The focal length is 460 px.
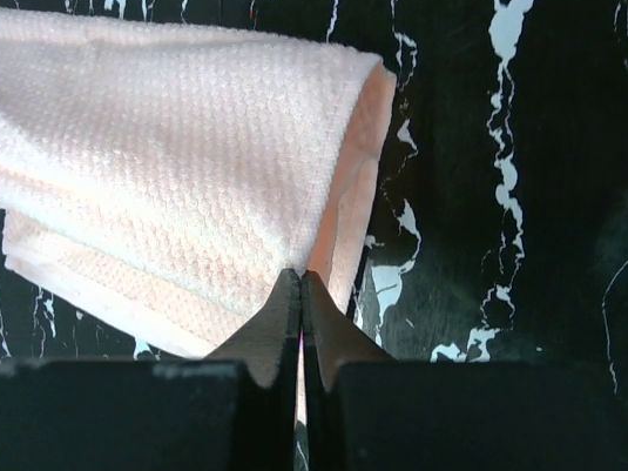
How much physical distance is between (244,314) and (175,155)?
0.205 ft

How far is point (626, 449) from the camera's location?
0.103 ft

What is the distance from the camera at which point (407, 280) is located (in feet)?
0.627

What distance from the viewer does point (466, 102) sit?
16.9cm

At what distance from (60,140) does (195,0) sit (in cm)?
9.2

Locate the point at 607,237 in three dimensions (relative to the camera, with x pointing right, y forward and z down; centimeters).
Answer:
(10.0, 15.6, 0.1)

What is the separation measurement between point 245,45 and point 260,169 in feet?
0.179

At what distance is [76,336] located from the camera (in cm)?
29.9

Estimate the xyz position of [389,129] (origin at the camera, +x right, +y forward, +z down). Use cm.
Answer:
(3.0, 18.3, -4.2)

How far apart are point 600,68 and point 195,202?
0.142m

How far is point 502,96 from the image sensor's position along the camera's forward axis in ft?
0.535

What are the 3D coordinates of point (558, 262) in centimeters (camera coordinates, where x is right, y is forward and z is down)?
(8.7, 16.5, 1.0)

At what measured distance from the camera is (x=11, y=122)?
19.3 cm

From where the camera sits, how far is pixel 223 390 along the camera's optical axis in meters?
0.034

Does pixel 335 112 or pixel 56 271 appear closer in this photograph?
pixel 335 112

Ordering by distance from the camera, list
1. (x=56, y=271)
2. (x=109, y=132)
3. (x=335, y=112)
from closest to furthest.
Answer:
(x=335, y=112) → (x=109, y=132) → (x=56, y=271)

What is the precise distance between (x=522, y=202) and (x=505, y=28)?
6.1 centimetres

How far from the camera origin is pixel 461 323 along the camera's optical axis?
0.184 metres

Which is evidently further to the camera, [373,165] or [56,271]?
[56,271]

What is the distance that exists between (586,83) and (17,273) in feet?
1.155

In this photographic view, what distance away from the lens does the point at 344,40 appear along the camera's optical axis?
185mm

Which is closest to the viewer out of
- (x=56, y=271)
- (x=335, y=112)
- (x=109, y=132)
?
(x=335, y=112)

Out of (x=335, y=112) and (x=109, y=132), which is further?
(x=109, y=132)
